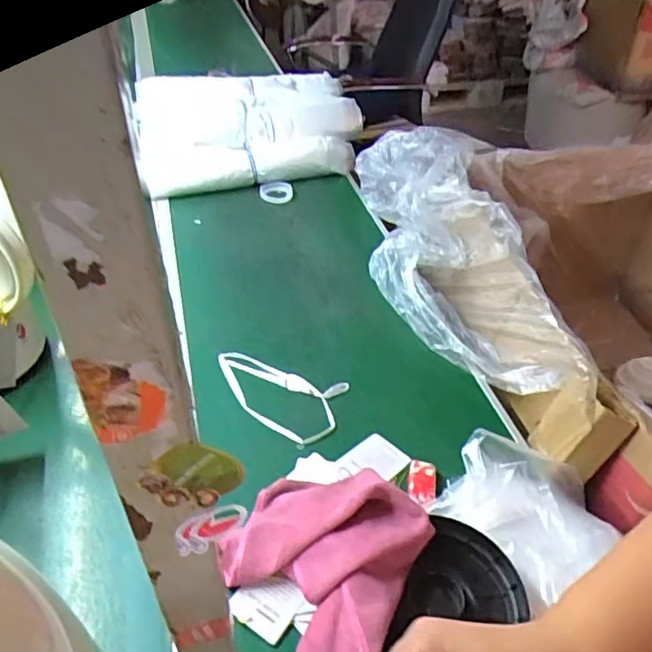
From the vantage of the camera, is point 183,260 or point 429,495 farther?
point 183,260

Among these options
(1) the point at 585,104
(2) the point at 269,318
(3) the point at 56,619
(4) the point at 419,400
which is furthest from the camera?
(1) the point at 585,104

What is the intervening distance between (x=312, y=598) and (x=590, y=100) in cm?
263.2

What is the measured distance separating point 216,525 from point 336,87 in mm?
1187

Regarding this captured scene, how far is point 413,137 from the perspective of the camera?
38.81 inches

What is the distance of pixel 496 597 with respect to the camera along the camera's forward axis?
1.598 ft

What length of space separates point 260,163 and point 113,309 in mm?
958

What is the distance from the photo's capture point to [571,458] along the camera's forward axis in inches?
22.33

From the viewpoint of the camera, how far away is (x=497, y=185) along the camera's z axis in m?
0.976

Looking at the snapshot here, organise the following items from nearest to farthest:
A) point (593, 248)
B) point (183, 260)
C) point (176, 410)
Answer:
1. point (176, 410)
2. point (183, 260)
3. point (593, 248)

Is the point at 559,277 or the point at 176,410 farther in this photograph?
the point at 559,277

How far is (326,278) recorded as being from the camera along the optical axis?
86.9 cm

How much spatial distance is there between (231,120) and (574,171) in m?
0.614

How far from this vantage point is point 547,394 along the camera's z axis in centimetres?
63.4

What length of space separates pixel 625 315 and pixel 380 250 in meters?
0.633

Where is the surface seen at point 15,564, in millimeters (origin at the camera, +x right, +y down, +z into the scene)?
(-185, 143, 348)

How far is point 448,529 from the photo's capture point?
20.24 inches

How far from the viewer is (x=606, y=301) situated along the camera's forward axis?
1239 millimetres

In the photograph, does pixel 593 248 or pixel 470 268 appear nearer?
pixel 470 268

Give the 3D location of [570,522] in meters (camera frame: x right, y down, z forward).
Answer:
(0.223, 0.179, 0.531)

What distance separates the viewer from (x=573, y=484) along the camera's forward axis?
1.808ft

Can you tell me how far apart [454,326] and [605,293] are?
630 mm

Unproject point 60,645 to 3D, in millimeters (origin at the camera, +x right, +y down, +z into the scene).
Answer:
(-169, 203, 371)
